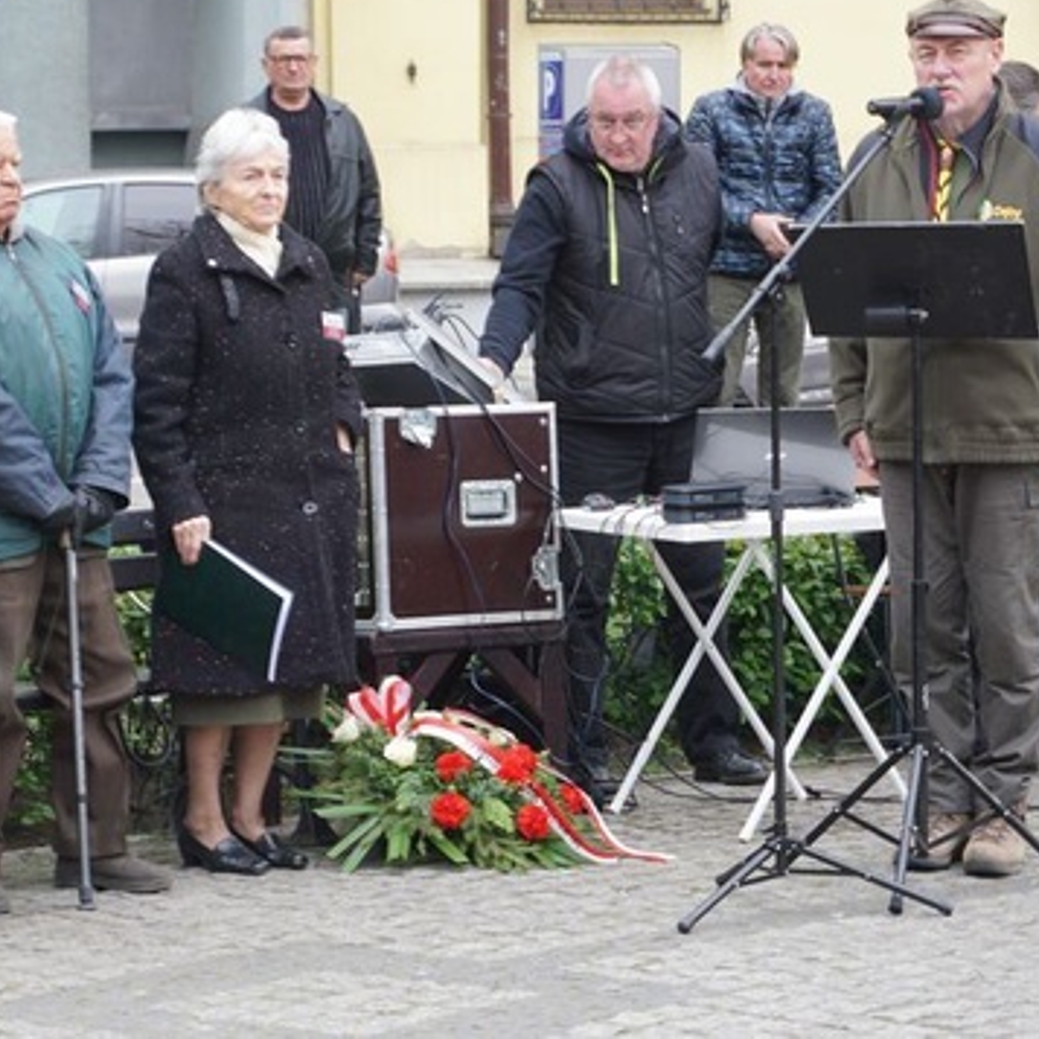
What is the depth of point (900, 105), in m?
13.62
